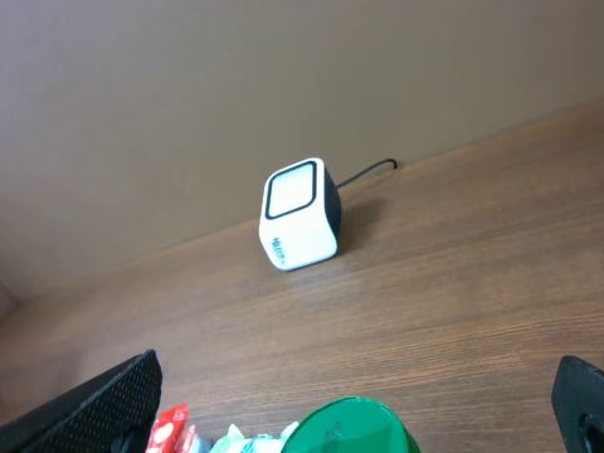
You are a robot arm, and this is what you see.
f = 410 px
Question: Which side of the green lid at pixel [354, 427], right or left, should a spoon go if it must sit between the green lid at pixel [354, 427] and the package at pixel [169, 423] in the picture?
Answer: left

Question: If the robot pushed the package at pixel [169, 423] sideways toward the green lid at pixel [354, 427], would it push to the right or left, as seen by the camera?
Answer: right

